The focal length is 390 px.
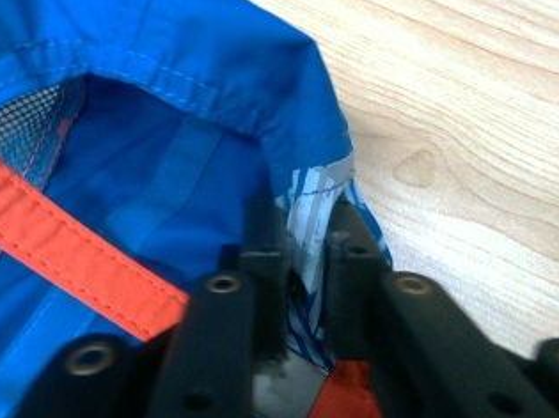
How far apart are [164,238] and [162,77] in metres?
0.04

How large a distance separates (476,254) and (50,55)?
0.417 feet

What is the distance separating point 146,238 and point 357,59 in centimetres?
9.5

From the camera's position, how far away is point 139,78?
94 mm

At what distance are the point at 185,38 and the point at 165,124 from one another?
0.03 meters

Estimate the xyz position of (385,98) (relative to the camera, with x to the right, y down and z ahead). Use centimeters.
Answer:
(3.6, -3.8, 13.3)

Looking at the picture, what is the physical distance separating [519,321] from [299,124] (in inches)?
3.35

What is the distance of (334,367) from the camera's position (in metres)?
0.09

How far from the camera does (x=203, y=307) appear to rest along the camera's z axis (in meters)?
0.06

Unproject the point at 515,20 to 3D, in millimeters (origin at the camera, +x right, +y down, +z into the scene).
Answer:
(88, -70, 148)

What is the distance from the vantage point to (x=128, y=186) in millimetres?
100

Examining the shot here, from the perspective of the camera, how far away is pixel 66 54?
8.8cm

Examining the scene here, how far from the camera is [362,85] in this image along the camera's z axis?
13.4 cm

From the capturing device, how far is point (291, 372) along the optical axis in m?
0.09

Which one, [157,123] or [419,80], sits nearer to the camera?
[157,123]

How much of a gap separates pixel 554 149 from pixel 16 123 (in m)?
0.16

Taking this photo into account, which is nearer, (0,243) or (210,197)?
(0,243)

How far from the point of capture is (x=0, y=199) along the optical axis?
7.6cm

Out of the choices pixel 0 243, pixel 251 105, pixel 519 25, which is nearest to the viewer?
pixel 0 243

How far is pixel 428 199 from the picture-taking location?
0.12 m

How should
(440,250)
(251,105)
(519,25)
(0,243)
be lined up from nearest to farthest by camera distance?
1. (0,243)
2. (251,105)
3. (440,250)
4. (519,25)

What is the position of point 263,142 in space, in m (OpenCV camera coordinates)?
(-0.004, -0.017, 0.099)

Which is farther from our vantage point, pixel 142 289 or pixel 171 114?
pixel 171 114
